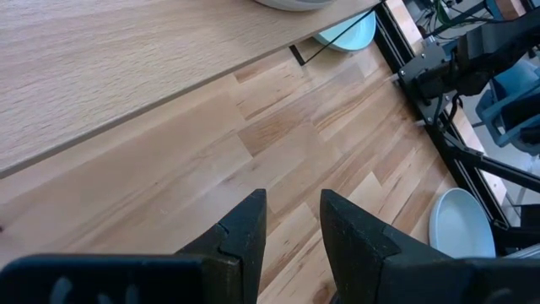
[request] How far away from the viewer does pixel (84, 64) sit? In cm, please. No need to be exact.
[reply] about 14 cm
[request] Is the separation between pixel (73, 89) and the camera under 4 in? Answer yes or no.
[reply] no
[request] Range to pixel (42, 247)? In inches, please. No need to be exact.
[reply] about 9 in
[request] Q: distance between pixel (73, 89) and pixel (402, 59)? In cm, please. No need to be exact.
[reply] about 58 cm
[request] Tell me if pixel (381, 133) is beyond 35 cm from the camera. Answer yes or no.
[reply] yes
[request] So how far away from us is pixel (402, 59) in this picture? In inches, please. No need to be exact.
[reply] about 22 in
